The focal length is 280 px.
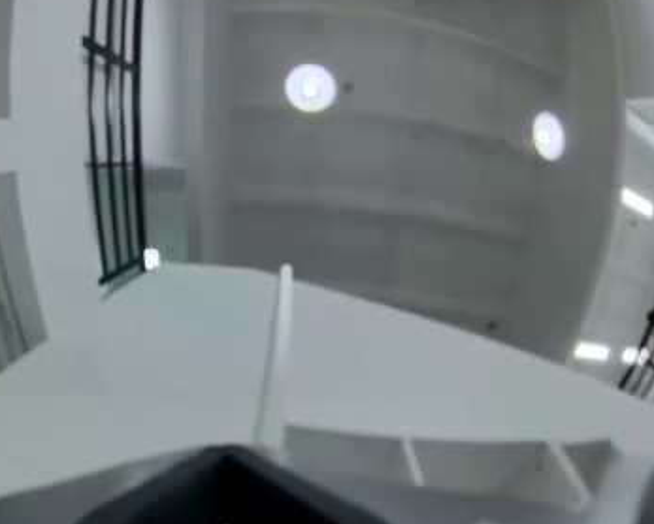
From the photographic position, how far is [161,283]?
1.726 m

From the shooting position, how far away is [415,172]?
187.78 inches

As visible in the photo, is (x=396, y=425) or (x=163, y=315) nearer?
(x=396, y=425)

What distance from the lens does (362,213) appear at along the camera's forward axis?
16.025 ft

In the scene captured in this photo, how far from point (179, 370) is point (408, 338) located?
1.172m

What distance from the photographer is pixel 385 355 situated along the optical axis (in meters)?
1.323

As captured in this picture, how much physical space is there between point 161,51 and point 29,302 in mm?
3076

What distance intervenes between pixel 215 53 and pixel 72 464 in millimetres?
4537

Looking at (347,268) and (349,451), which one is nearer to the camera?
(349,451)

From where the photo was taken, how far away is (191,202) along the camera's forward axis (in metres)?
3.346

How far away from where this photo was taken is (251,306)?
62.80 inches

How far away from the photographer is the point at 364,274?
5.148 meters

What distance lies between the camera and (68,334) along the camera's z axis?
0.910 meters

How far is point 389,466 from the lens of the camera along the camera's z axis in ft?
1.686

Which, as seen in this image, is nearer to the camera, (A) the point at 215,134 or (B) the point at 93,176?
(B) the point at 93,176

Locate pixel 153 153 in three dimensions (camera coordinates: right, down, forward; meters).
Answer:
(-1.791, -1.274, 2.657)

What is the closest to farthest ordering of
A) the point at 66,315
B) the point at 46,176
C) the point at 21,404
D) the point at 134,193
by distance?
the point at 21,404 → the point at 46,176 → the point at 66,315 → the point at 134,193

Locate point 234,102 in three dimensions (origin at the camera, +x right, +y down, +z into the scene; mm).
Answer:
(-1268, -2541, 4080)

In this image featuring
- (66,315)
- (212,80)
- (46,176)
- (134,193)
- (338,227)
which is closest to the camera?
(46,176)

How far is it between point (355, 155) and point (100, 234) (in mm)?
3925

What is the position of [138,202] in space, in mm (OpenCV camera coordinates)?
(-1498, -549, 1983)

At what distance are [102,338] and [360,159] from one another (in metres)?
4.413

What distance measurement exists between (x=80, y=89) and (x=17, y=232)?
0.815 metres
